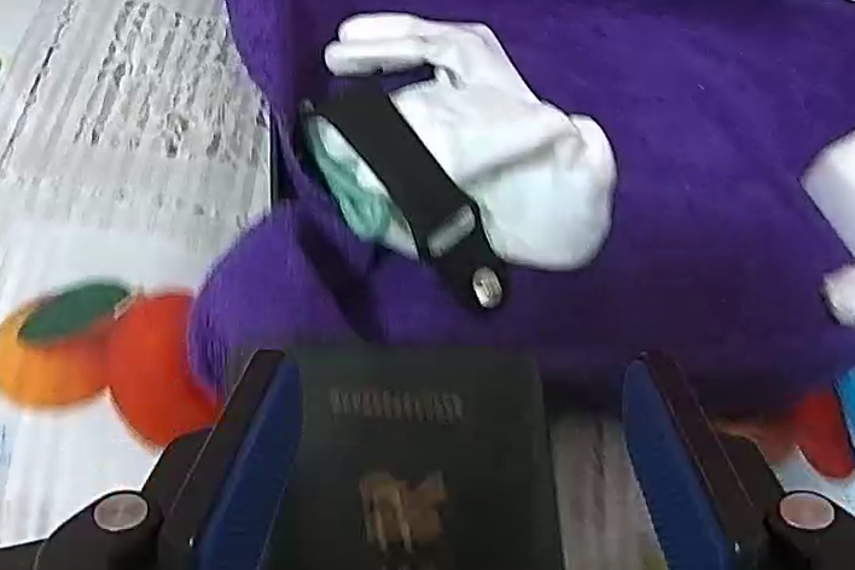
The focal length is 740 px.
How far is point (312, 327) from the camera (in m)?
0.192
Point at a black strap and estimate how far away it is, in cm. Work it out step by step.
Pixel: (445, 220)
Opposite edges: (342, 90), (502, 303)
Span in pixels = √((502 - 342)² + (303 - 90)²) = 266 px
True span ≈ 9.0 cm
Distance = focal length · true span / span in pixels = 740 · 9.0 / 266 = 25.0 cm
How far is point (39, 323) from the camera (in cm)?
20.6
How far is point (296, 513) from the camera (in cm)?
14.4
